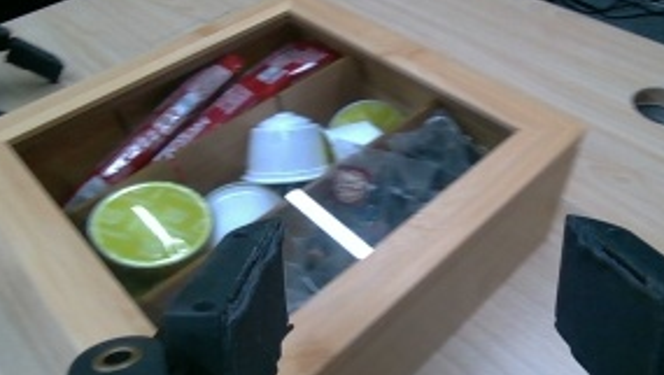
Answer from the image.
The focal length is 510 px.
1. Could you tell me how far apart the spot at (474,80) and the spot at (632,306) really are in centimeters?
It comes to 22.9 cm.
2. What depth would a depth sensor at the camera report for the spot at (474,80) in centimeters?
That's 28.3 cm.
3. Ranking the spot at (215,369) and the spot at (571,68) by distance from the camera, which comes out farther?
It's the spot at (571,68).
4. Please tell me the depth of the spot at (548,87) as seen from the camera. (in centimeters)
It's 40.6 cm away.
